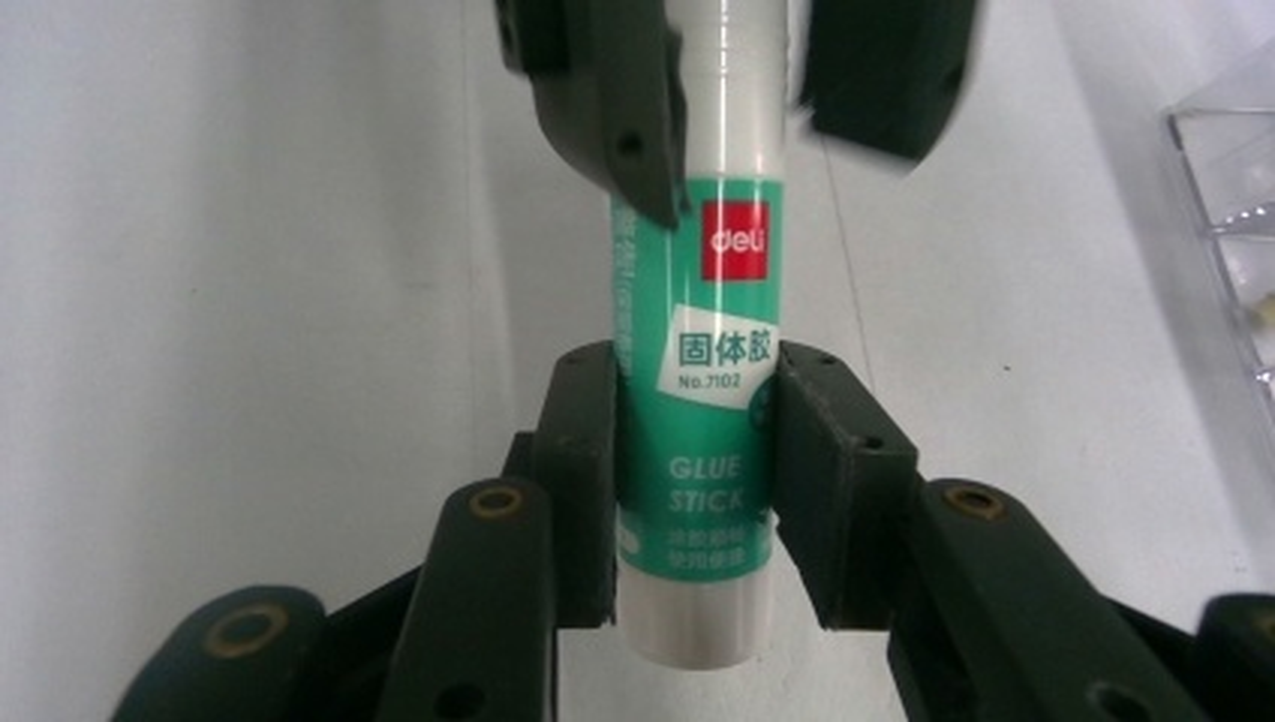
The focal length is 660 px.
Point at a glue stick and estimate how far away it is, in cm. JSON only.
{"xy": [696, 272], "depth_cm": 7.7}
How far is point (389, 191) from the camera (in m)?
0.15
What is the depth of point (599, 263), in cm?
15.2
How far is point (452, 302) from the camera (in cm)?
14.3
